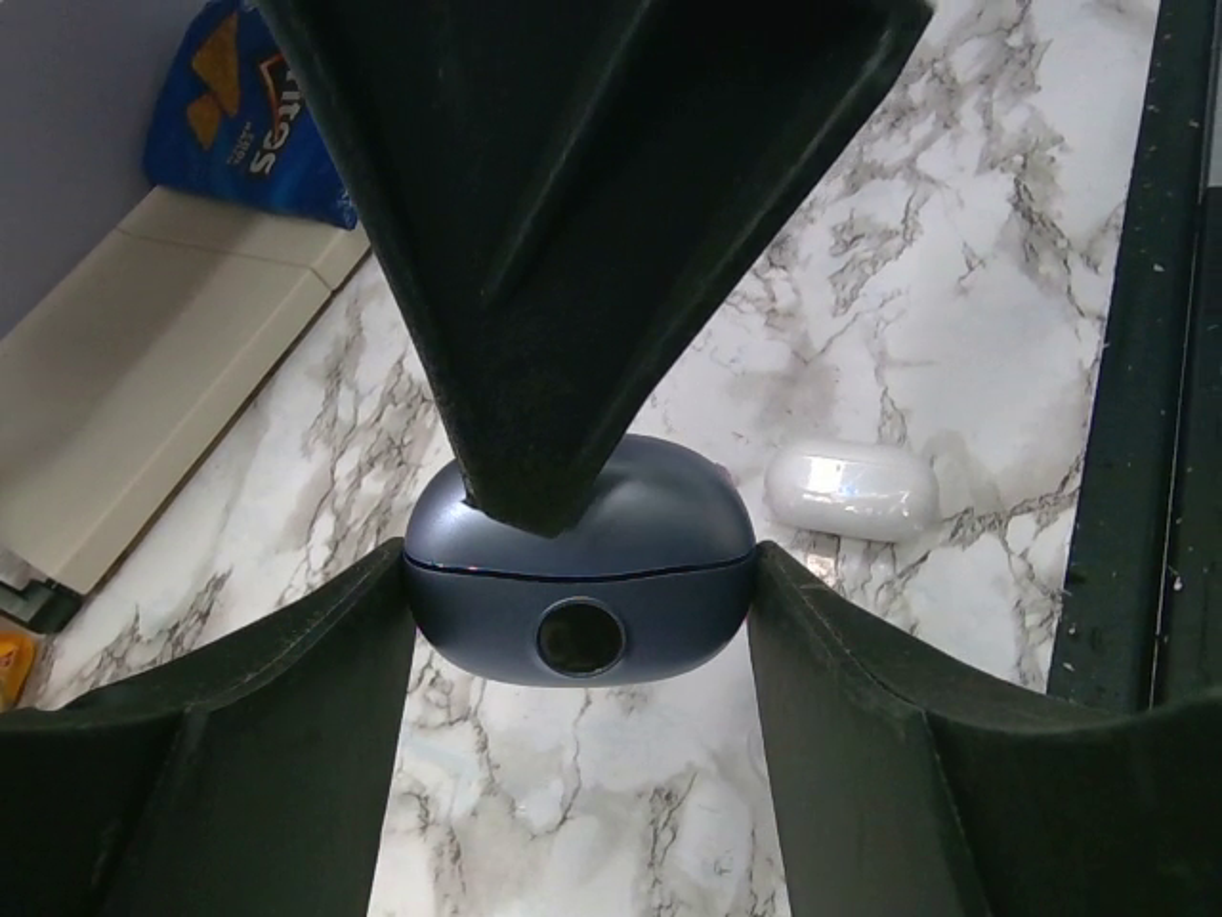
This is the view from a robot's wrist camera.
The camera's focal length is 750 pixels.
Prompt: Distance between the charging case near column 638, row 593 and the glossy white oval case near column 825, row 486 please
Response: 18.7 cm

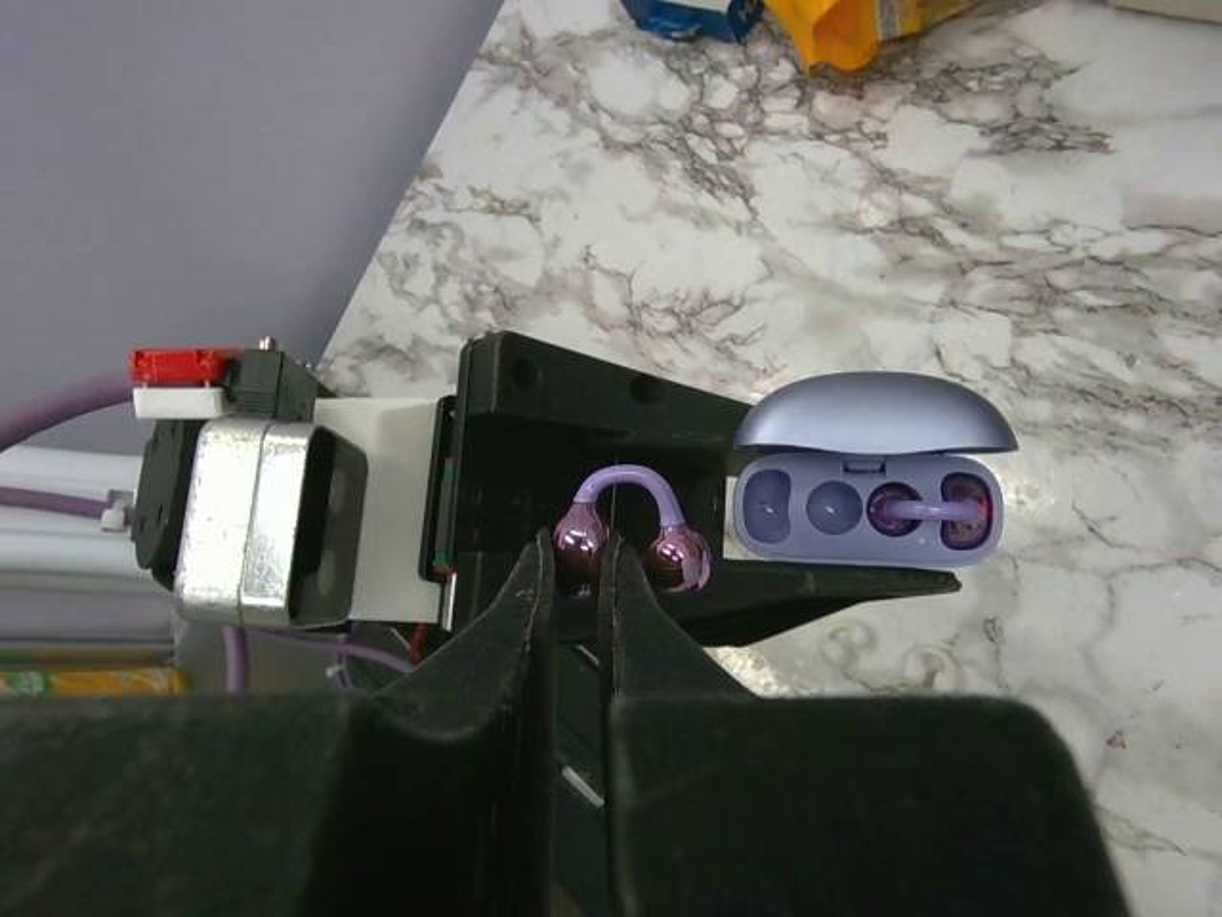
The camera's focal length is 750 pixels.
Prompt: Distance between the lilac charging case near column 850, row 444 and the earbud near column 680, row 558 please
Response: 4.7 cm

